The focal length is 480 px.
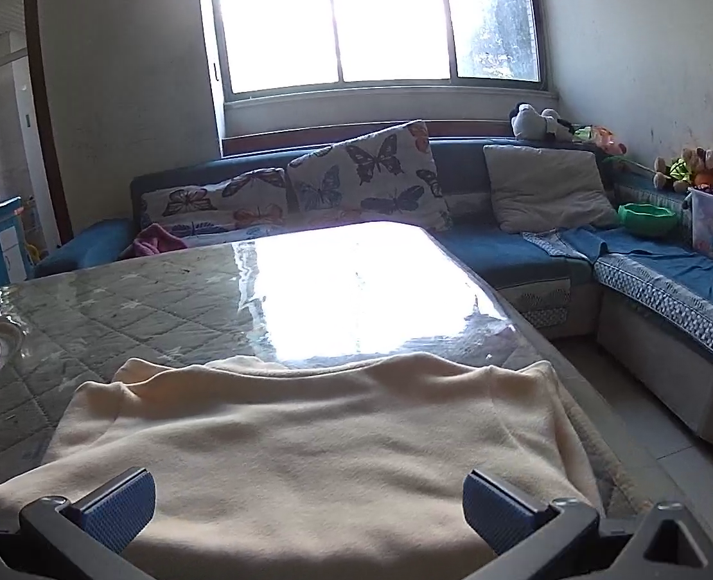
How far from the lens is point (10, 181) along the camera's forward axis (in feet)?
11.304

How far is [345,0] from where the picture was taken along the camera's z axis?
2.543 meters

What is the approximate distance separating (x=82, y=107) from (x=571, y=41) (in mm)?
2723

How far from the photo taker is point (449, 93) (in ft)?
8.931

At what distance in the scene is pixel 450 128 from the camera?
2552 mm

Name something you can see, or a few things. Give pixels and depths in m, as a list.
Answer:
- garment (308, 450): 0.201 m
- blue sofa (694, 296): 1.167 m

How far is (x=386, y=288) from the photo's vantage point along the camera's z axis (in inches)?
18.56

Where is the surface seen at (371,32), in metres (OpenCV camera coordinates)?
(0.125, -1.584, 2.640)

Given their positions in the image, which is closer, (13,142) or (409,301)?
(409,301)

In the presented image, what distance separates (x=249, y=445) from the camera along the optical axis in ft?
0.674

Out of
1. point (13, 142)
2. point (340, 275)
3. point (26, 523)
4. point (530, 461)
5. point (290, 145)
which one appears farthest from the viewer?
point (13, 142)

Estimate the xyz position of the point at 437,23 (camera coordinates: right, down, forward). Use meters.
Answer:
(0.540, -1.690, 2.664)

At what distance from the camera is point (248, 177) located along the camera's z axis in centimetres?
190.8

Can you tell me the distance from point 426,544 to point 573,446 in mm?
98

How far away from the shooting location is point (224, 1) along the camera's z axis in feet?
7.980

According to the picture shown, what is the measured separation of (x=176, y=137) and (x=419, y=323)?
1.961 meters

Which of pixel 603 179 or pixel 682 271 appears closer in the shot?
pixel 682 271

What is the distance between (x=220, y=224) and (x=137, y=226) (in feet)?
1.271
